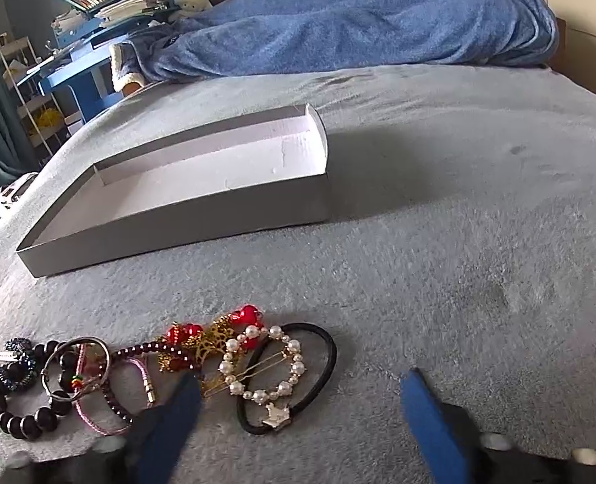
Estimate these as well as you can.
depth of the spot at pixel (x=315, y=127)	13.1 in.
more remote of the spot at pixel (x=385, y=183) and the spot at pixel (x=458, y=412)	The spot at pixel (x=385, y=183).
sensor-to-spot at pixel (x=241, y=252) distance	9.1 in.
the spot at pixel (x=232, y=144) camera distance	15.4 in.
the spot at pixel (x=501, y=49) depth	27.1 in.
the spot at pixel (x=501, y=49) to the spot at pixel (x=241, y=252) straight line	36.4 in.
